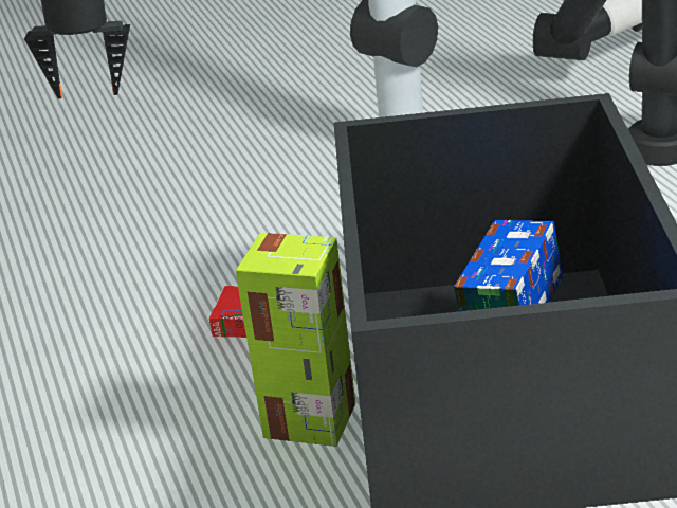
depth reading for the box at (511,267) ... 1.31m
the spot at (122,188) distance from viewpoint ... 1.81m
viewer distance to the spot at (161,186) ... 1.81m
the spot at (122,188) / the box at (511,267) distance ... 0.70m
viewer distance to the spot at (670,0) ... 1.60m
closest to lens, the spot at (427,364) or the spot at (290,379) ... the spot at (427,364)
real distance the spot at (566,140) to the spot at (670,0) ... 0.30m
